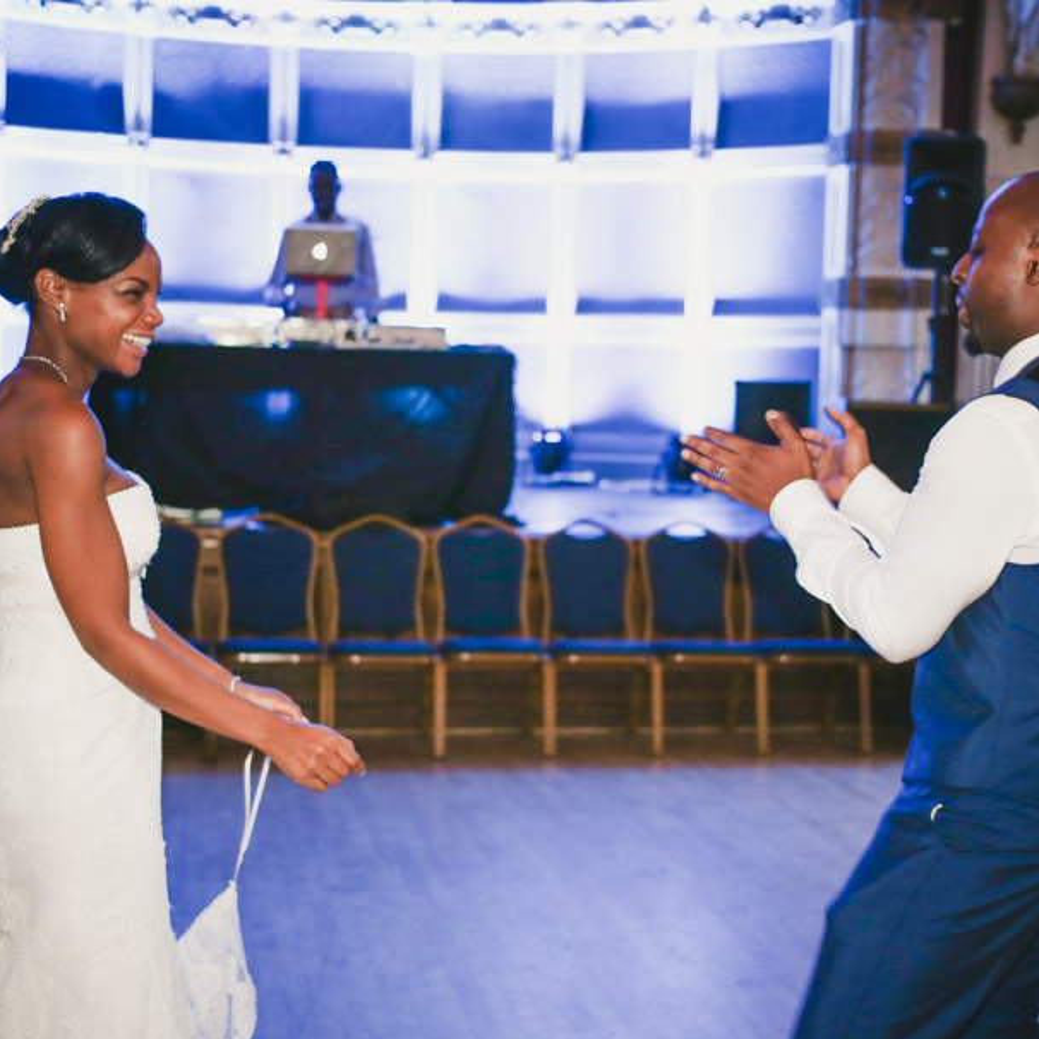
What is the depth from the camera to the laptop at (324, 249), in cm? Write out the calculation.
Edge pixels: (283, 252), (356, 252)
Physical size across the view ~ 36.4 cm
Size in the image = 356 - 283 = 73 px
Focal length ~ 1490 px
Distance from the camera = focal length * physical size / size in the image = 1490 * 36.4 / 73 = 743.0 cm
